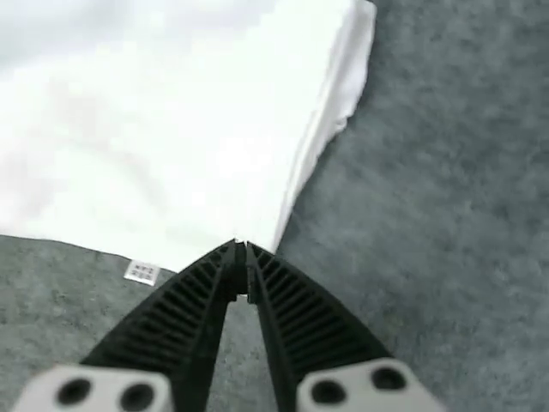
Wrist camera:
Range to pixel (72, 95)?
18.1 centimeters.
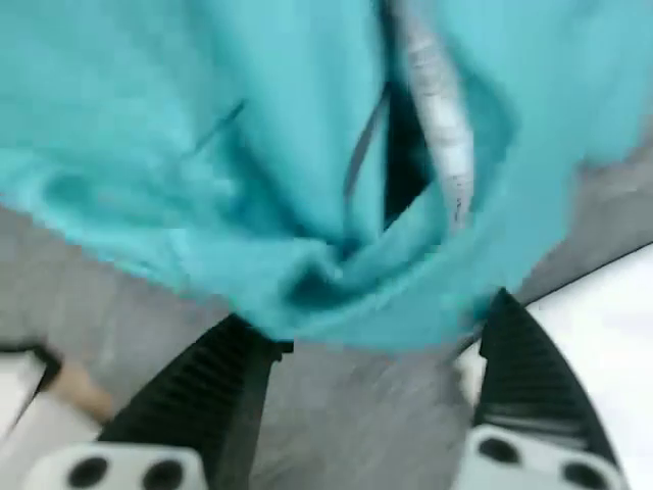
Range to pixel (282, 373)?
20.6 centimeters.
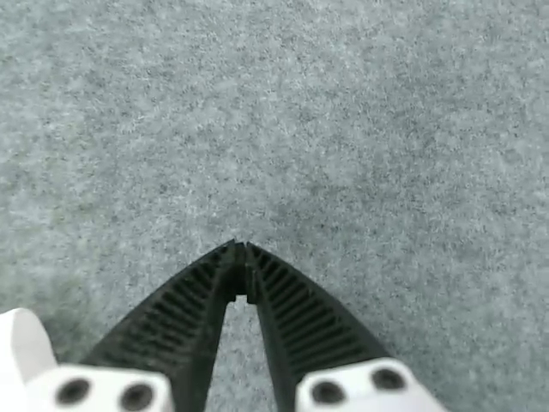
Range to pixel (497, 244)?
18.9 centimeters.
